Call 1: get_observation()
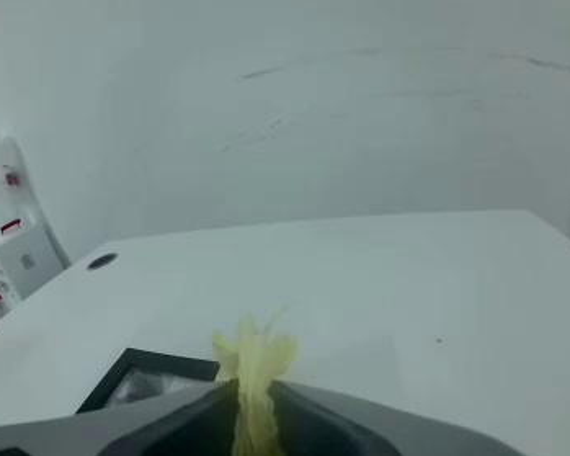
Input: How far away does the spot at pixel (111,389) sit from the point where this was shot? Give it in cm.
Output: 13.5 cm.
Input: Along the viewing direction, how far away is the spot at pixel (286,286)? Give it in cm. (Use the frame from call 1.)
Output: The spot at pixel (286,286) sits about 26.1 cm away.
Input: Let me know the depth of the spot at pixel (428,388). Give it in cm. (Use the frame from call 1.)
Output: Around 13.2 cm.
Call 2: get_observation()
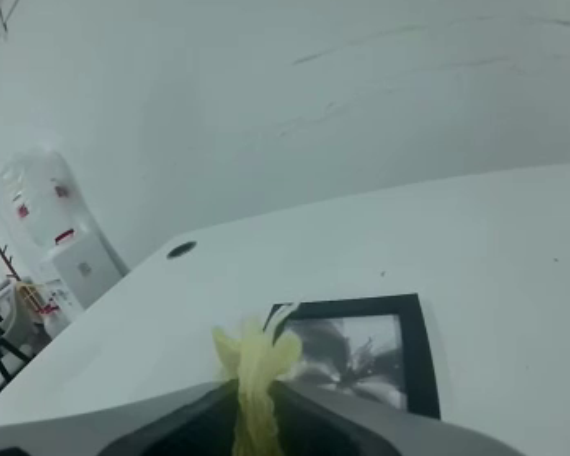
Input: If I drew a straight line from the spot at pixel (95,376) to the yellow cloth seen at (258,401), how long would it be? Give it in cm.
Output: Estimated: 23.7 cm.
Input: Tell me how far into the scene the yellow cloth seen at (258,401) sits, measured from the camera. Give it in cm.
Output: Approximately 8.4 cm.
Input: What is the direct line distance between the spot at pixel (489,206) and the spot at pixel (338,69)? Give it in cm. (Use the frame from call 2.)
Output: Roughly 48.3 cm.
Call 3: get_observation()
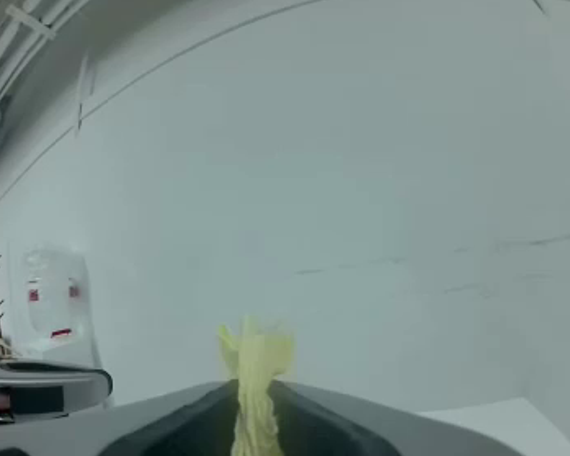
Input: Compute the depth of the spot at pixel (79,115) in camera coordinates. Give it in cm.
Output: 122.1 cm.
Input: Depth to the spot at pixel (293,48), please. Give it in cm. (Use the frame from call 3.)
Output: Maybe 86.4 cm.
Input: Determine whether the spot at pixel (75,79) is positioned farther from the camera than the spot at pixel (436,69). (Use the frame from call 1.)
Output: Yes
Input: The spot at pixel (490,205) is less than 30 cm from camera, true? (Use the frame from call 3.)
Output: No
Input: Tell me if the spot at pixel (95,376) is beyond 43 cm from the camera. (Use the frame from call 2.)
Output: No
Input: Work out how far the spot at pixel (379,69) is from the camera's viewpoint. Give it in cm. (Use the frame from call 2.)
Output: Around 54.4 cm.
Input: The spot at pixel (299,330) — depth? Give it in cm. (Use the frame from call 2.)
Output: Close to 16.9 cm.
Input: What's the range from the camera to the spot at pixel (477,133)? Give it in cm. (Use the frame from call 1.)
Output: Roughly 52.1 cm from the viewpoint.
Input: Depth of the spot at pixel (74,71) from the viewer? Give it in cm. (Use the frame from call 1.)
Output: Estimated at 59.8 cm.
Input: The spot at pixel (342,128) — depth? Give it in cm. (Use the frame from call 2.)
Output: It's roughly 62.7 cm from the lens.
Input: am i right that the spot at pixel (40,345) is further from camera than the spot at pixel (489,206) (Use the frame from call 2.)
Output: Yes
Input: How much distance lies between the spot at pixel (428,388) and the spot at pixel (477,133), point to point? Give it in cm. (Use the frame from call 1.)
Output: Around 64.0 cm, point to point.
